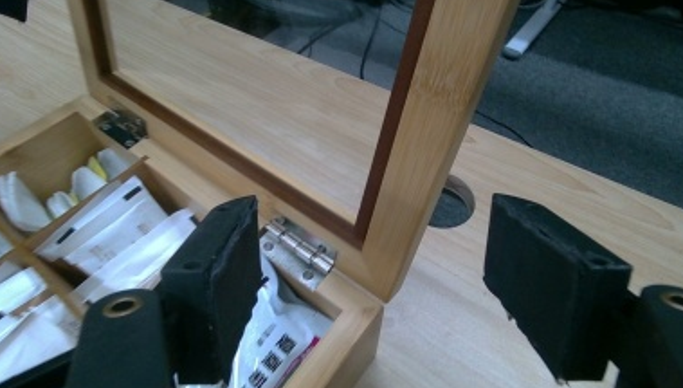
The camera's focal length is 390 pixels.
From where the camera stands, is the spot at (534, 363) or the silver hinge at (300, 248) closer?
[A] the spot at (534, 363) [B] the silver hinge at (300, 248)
B
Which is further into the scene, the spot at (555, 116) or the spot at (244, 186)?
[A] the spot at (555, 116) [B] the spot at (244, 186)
A
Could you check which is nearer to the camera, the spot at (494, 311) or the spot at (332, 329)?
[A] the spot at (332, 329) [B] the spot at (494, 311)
A
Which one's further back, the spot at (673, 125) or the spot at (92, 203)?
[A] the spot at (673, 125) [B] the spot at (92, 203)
A
